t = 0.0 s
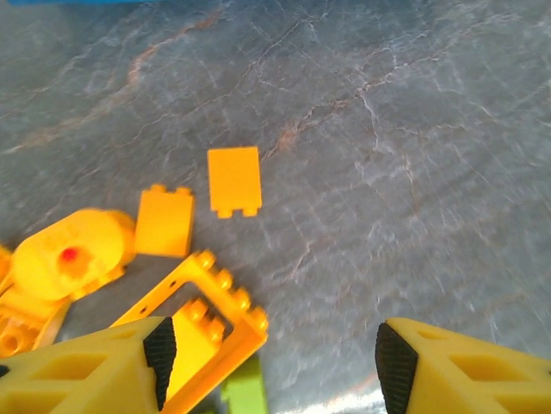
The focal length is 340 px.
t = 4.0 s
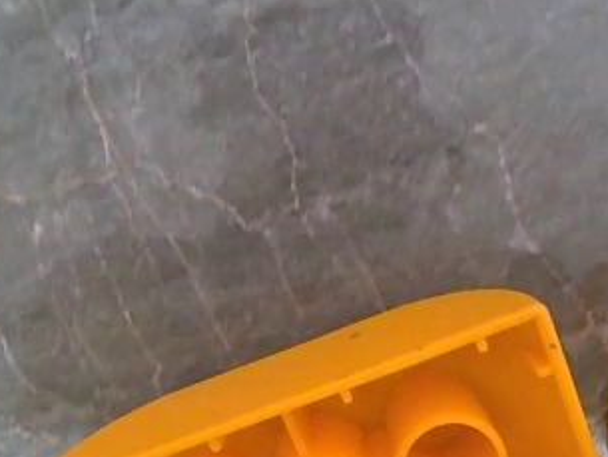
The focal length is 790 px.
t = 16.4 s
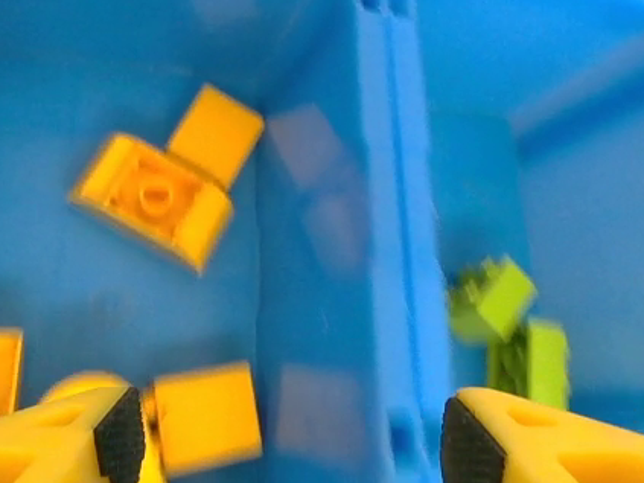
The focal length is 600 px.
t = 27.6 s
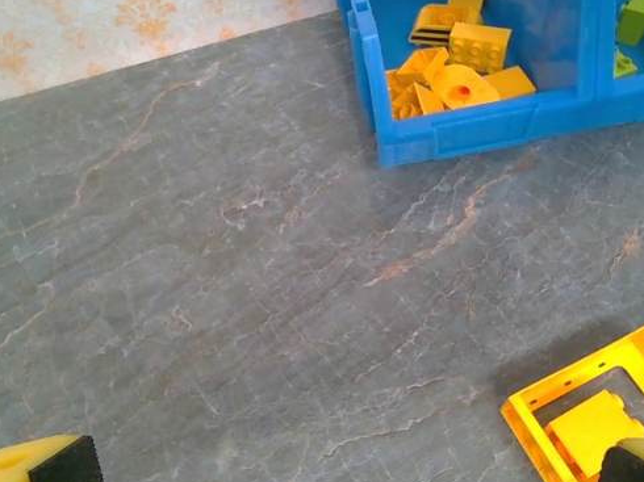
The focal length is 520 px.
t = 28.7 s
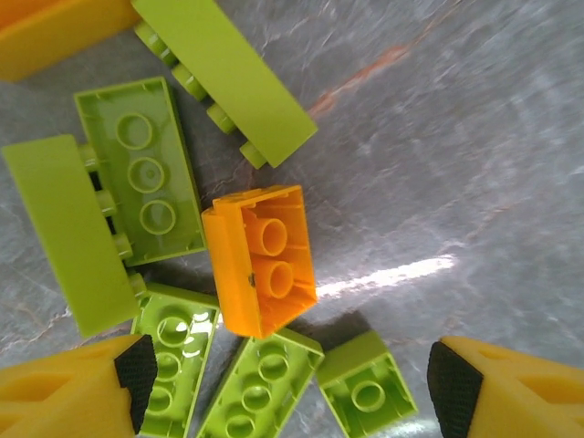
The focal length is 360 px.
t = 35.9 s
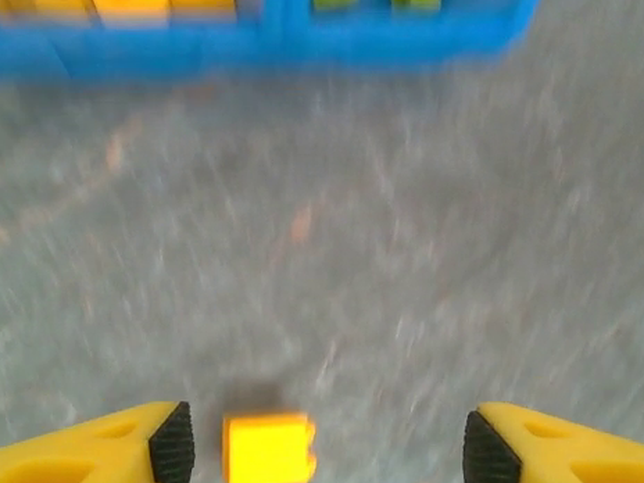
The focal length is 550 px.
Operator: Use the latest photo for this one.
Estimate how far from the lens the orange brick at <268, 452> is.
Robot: Estimated at 26.6 centimetres.
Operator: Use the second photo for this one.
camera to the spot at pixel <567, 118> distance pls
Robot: Maybe 10.4 centimetres.
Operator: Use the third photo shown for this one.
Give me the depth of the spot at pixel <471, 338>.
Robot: It's 29.4 centimetres away.
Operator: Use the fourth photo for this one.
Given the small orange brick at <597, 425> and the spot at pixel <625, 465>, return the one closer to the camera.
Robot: The spot at pixel <625, 465> sits closer.
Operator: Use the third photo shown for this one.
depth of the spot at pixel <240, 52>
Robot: The depth is 25.8 centimetres.
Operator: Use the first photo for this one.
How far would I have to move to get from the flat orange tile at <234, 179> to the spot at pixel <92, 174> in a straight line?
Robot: Best guess: 9.6 centimetres.
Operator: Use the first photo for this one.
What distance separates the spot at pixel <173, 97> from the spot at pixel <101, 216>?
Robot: Best guess: 9.4 centimetres.
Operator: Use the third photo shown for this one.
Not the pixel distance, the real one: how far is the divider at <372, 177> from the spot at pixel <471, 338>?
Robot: Straight line: 14.6 centimetres.
